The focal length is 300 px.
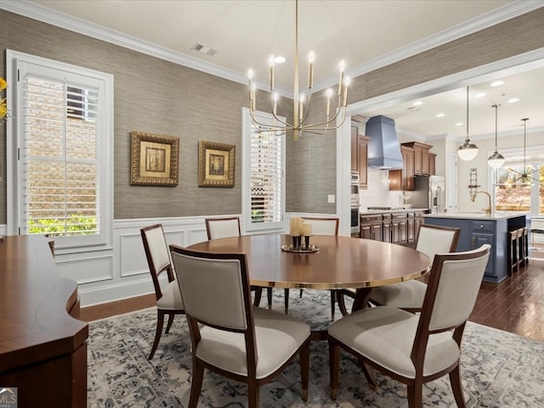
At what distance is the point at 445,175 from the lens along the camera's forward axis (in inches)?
329

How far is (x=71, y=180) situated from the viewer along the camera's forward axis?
2983 millimetres

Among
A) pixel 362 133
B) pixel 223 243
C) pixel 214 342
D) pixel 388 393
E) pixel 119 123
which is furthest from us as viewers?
pixel 362 133

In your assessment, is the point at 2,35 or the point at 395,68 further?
the point at 395,68

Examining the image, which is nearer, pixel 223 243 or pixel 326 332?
pixel 326 332

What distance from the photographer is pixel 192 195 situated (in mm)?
3891

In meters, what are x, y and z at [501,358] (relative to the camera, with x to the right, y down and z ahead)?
(1.66, 1.12, 2.27)

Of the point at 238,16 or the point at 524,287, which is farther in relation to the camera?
the point at 524,287

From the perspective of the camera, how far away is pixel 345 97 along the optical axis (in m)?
2.31

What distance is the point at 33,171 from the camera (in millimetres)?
2779

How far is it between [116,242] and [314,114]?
3308mm

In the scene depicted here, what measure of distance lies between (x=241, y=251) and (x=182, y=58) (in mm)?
2774

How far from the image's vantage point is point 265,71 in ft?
13.7

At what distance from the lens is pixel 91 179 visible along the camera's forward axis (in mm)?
3111

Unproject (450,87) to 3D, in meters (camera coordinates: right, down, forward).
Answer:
(1.90, -1.25, 3.32)

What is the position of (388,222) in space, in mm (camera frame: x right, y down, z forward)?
(2269, 355, 6035)

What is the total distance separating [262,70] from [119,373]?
12.3 ft

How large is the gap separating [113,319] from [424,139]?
8.72 meters

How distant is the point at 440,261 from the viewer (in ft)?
4.24

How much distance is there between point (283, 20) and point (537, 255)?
6864mm

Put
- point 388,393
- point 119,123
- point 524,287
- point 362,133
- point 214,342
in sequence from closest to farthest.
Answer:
point 214,342
point 388,393
point 119,123
point 524,287
point 362,133

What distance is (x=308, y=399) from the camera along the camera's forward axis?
68.8 inches

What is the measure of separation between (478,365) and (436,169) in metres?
7.29
